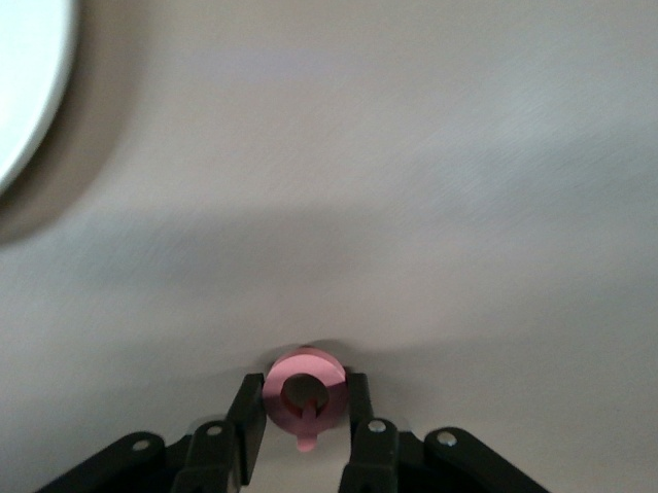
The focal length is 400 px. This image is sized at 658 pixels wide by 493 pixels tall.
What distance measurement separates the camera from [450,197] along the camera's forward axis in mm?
156

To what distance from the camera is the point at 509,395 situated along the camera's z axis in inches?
6.43

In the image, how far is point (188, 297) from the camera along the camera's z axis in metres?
0.16

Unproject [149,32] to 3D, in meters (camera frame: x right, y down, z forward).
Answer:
(-0.069, -0.083, 0.153)

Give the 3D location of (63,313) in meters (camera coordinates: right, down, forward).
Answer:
(-0.111, 0.028, 0.165)

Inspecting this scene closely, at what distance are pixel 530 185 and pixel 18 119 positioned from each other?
0.628 feet

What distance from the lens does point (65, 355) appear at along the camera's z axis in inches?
6.57

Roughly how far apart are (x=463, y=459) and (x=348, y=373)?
0.210 feet

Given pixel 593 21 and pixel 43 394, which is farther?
pixel 43 394

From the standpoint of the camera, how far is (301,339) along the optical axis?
0.16 metres

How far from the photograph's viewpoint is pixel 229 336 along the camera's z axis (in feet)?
0.54

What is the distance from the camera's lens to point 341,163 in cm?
15.6

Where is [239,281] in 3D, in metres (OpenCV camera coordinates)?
(-0.036, 0.014, 0.162)

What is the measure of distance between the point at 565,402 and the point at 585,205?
0.268 feet

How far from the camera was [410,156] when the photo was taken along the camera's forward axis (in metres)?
0.15

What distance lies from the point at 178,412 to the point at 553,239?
17.0 cm

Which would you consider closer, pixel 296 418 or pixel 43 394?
pixel 296 418

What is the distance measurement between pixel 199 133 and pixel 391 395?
5.19 inches

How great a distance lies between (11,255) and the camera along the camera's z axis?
0.16m

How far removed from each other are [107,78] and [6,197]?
0.209 feet
